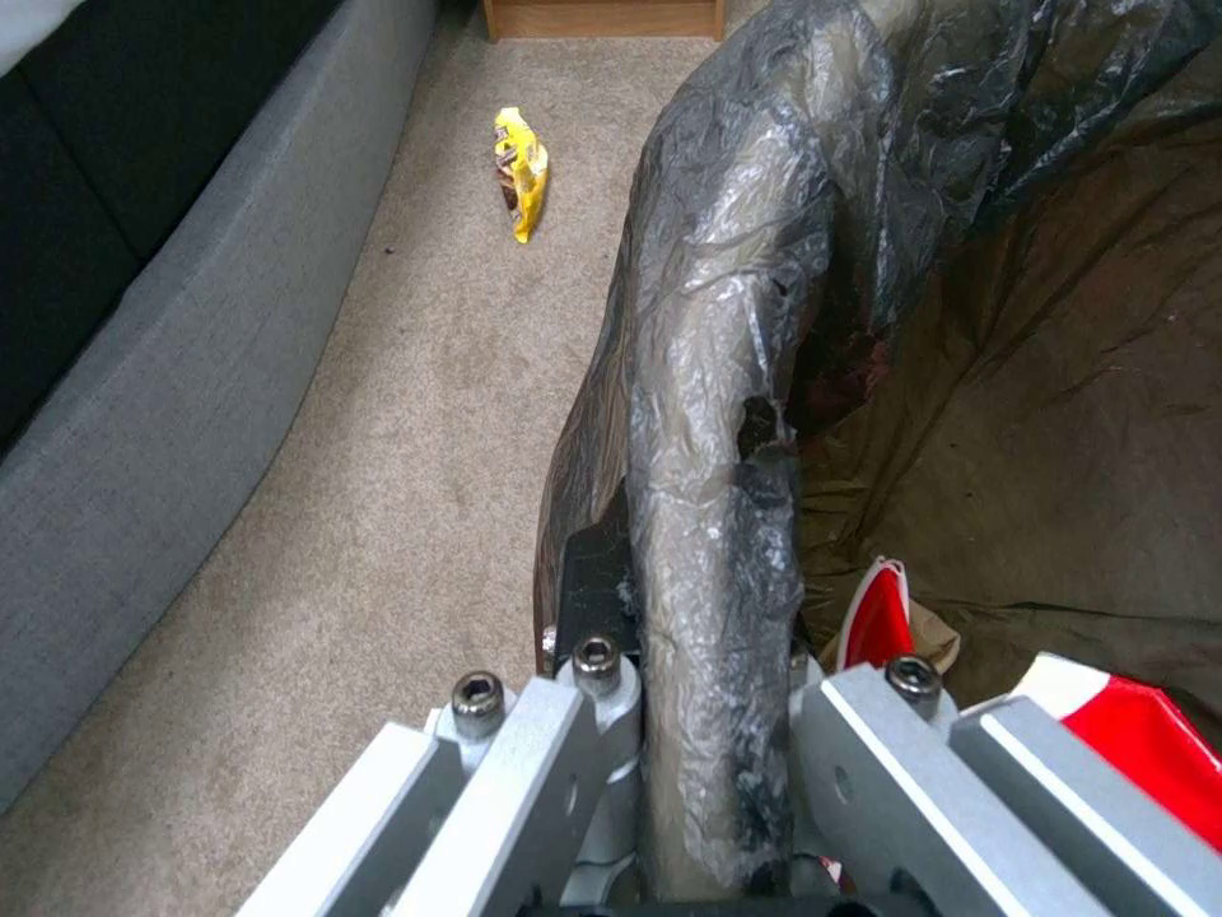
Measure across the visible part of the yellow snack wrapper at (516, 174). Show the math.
Physical size: about 6.8 cm
Opposite edges: (498, 177), (548, 171)
Apparent size = sqrt((548 - 498)^2 + (177 - 171)^2) = 50 px
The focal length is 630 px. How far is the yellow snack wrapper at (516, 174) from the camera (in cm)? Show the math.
Distance from the camera = focal length * physical size / apparent size = 630 * 6.8 / 50 = 85.7 cm
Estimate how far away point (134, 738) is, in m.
0.522
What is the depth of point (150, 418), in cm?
51.5
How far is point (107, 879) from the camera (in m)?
0.472
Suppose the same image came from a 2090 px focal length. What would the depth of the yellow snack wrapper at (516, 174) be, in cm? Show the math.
Distance from the camera = focal length * physical size / apparent size = 2090 * 6.8 / 50 = 284.2 cm
